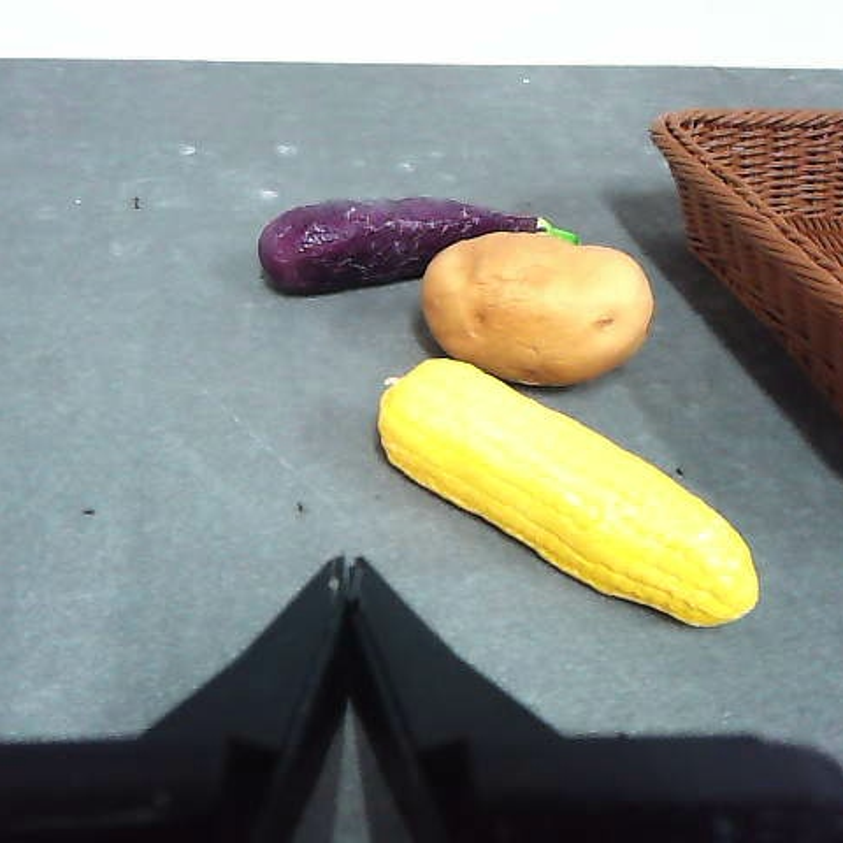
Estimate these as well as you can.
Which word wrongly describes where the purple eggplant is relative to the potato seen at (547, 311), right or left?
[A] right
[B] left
[A] right
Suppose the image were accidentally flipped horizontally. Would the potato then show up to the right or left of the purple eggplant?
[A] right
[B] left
[B] left
